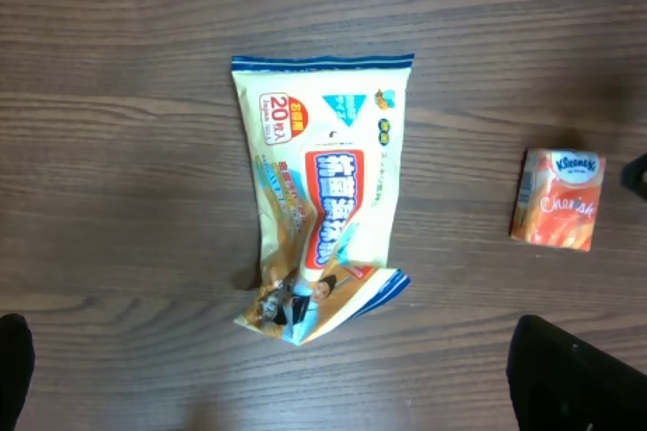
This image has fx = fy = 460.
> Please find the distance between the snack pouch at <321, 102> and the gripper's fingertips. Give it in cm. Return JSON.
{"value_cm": 25}
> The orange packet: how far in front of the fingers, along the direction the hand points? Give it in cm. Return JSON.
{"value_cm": 23}
